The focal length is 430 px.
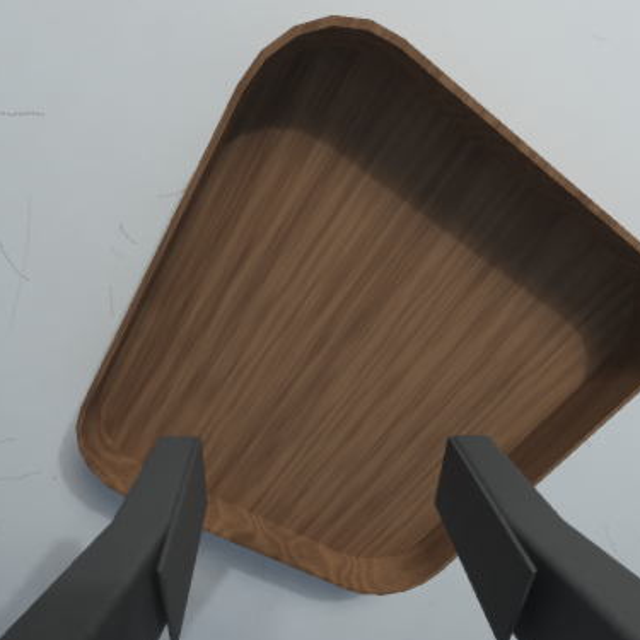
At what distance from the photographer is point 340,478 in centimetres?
20.0

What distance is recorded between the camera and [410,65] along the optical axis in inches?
5.40

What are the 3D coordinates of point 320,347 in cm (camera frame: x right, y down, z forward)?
(-0.1, 1.3, 17.7)

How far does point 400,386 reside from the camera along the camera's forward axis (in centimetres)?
18.8

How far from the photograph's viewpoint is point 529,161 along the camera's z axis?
146 millimetres

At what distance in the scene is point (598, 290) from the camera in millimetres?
184

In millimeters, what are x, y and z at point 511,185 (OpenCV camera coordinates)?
(66, -45, 167)

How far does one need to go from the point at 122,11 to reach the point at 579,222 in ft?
0.545

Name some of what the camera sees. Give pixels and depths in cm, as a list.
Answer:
- tray [371, 311]: 17.5 cm

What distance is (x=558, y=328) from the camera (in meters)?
0.188

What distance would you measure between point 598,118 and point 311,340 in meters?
0.123

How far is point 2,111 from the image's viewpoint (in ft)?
0.463

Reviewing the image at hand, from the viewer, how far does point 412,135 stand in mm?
158
